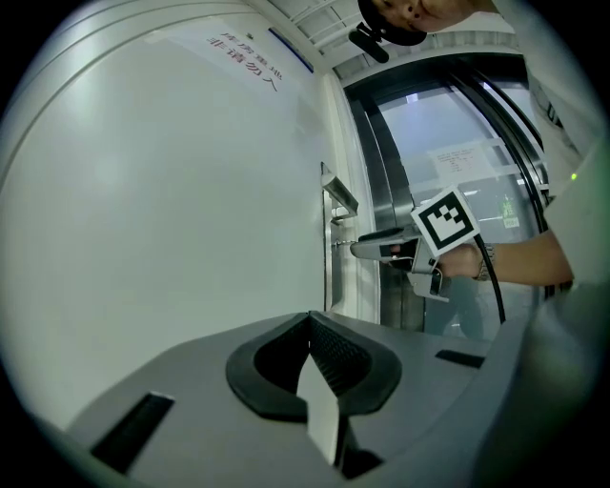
Query: Report the point-to-point distance between the surface at <296, 254> and the surface at <196, 280>. Tell me briefly.
Result: Around 13.8 centimeters.
Query: What's the camera depth reading for the surface at <276, 117>? Tell me briefly.
Result: It's 21.3 centimeters away.
Query: If I drew a straight line from the surface at <276, 117> to the surface at <187, 284>, how long would it be? Tell me briefly.
Result: Just about 29.3 centimeters.
Query: So how far away from us is the surface at <296, 254> in this picture? Tell me briefly.
Result: It's roughly 21.7 centimeters from the lens.
